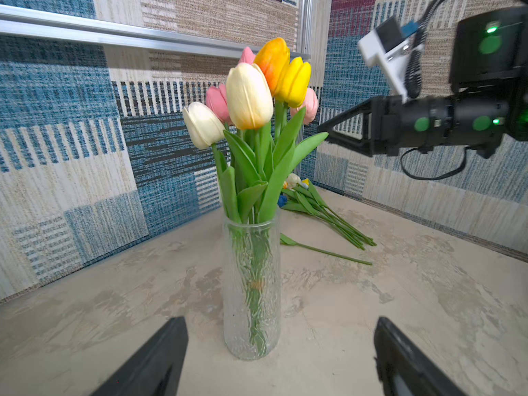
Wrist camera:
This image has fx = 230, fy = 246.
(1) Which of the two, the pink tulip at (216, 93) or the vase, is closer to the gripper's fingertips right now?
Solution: The vase.
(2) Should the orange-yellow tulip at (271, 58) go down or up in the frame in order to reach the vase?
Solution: Down.
